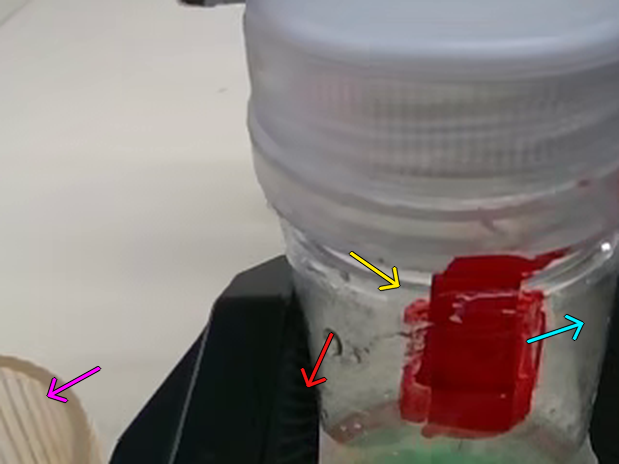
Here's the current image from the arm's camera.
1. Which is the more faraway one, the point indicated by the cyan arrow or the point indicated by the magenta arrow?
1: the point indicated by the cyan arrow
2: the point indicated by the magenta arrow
2
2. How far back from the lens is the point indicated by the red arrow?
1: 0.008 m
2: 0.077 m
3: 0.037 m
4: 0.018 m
2
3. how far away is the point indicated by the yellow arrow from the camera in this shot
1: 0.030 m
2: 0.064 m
2
